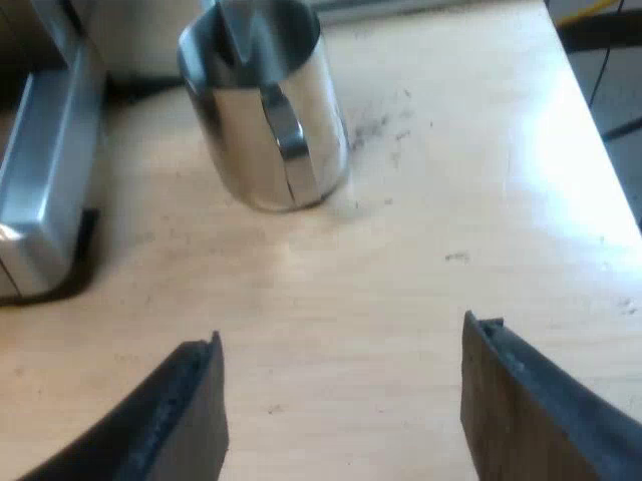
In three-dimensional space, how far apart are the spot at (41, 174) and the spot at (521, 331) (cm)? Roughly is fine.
Around 25 cm, point to point.
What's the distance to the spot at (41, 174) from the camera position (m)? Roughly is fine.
The spot at (41, 174) sits about 0.32 m away.
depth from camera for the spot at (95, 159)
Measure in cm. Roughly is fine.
Roughly 41 cm.
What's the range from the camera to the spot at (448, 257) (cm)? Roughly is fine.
Around 33 cm.
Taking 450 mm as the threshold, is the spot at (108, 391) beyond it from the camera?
No
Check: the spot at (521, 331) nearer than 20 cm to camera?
No
